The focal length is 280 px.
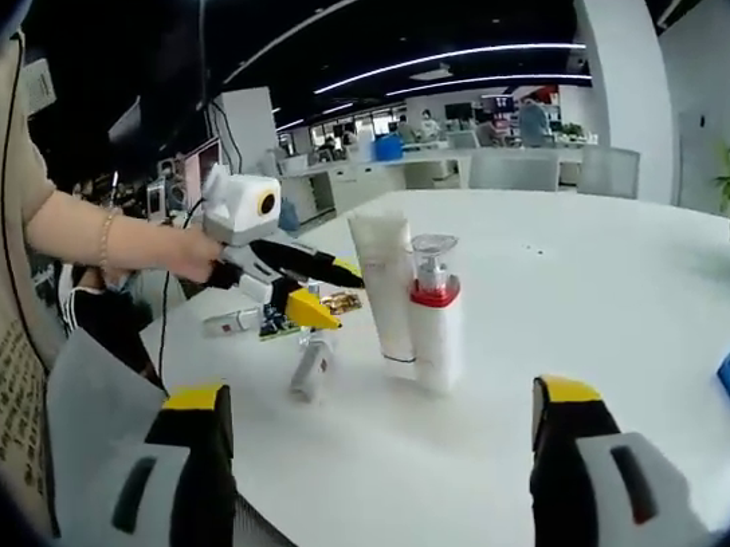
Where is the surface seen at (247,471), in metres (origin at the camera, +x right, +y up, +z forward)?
(-0.123, -0.203, 0.218)

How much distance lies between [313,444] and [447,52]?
17.415 ft

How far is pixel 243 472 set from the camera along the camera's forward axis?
0.711 feet

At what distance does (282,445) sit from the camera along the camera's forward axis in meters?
0.247

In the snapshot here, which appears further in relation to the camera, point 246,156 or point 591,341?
point 246,156

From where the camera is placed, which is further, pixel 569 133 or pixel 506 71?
pixel 506 71

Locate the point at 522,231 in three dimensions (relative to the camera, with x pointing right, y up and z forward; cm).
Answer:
(38.1, 10.0, 60.3)

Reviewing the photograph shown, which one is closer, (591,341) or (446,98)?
(591,341)

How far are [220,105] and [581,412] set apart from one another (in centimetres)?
523.4

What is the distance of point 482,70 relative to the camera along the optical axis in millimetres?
4482

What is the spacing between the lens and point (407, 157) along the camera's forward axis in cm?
284.7

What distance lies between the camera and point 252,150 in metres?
4.163

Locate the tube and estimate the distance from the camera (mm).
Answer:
[384, 282], 255 mm

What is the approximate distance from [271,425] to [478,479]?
22.1 centimetres

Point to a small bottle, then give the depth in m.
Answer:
(311, 369), 0.312 m

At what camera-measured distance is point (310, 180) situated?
3894 mm

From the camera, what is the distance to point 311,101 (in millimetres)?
5090

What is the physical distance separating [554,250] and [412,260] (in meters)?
0.435

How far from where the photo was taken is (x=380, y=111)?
5358 millimetres
